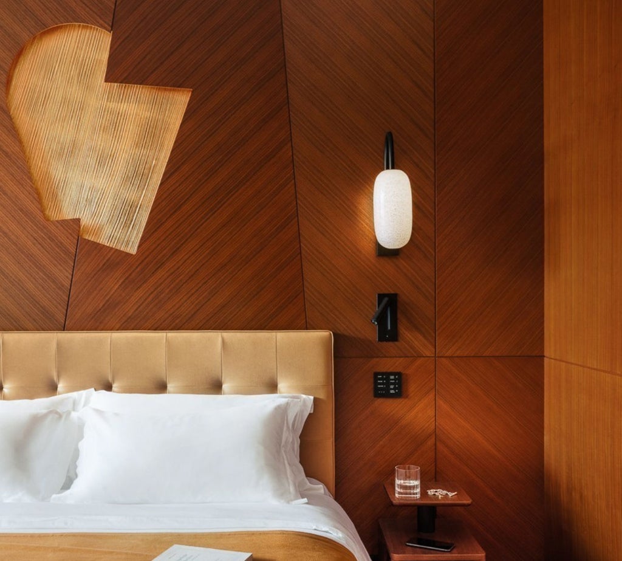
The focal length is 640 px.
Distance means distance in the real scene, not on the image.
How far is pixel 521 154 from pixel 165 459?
1881 mm

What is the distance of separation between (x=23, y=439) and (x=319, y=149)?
162 centimetres

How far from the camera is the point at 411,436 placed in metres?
2.68

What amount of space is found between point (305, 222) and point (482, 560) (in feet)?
4.80

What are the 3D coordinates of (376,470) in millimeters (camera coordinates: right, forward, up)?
(274, 2680, -798)

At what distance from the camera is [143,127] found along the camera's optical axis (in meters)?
2.76

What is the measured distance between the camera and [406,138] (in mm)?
2721

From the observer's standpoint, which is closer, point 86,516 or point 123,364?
point 86,516

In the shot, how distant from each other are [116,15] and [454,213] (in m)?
1.68

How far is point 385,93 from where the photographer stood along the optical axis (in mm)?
2729

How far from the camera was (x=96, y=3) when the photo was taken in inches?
108

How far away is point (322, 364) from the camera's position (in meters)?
2.62

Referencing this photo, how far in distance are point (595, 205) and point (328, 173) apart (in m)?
1.06

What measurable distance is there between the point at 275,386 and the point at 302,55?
1411mm

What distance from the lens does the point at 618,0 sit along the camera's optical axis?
6.75ft

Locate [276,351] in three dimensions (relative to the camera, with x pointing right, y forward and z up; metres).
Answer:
(-0.14, 2.63, -0.29)

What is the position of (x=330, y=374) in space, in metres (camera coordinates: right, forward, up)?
(0.08, 2.63, -0.39)

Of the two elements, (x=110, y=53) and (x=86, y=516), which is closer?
(x=86, y=516)

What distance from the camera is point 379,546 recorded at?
2615 mm

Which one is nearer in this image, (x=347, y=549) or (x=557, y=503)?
(x=347, y=549)

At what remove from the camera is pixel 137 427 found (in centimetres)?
230
